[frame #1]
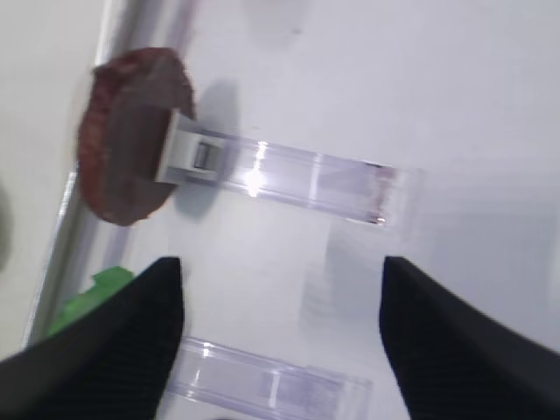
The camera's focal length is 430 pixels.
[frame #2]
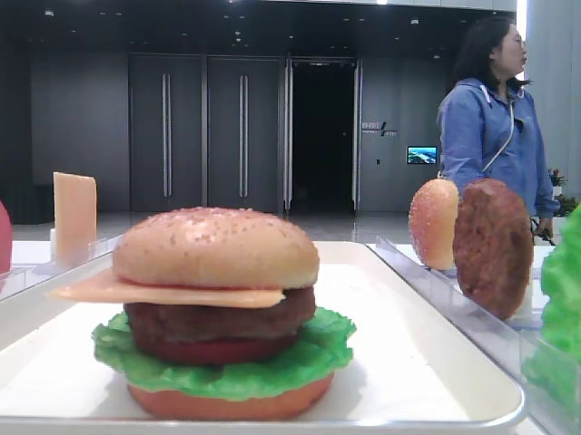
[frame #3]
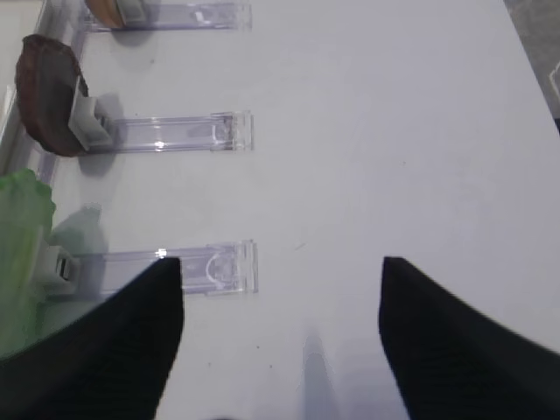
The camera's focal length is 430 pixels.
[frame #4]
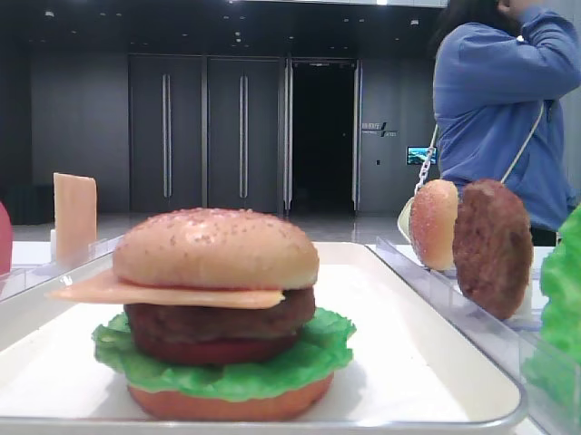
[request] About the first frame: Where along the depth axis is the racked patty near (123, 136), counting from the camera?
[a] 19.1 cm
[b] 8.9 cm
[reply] a
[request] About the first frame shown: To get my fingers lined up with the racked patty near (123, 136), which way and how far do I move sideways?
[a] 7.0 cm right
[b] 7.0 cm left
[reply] b
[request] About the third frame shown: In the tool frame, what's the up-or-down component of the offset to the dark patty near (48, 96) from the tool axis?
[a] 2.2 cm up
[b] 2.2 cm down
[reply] a
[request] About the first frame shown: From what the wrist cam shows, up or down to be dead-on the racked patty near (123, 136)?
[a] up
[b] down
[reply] a
